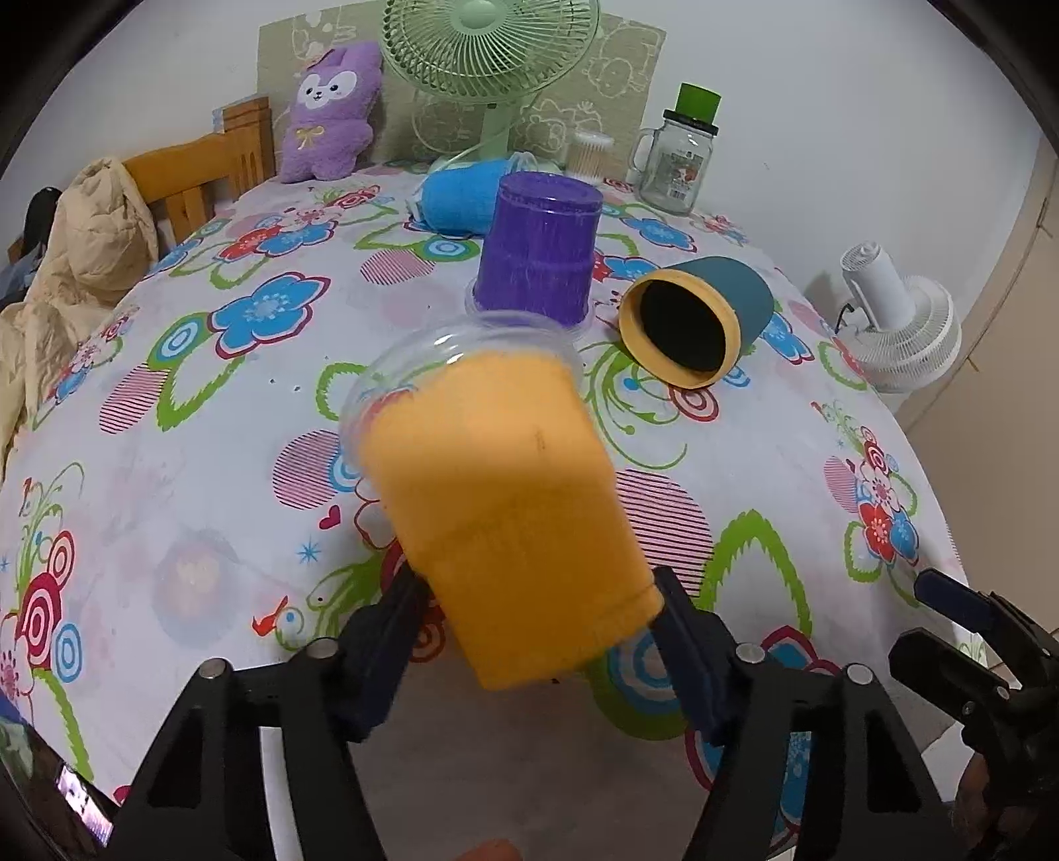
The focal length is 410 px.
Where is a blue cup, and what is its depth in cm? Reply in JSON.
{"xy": [459, 193], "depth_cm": 25.2}
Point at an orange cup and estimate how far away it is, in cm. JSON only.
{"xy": [502, 503], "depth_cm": 8.4}
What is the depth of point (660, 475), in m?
0.172
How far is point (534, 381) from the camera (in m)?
0.090
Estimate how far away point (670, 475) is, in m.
0.173
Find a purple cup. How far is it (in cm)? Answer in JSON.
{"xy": [540, 248], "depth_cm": 17.6}
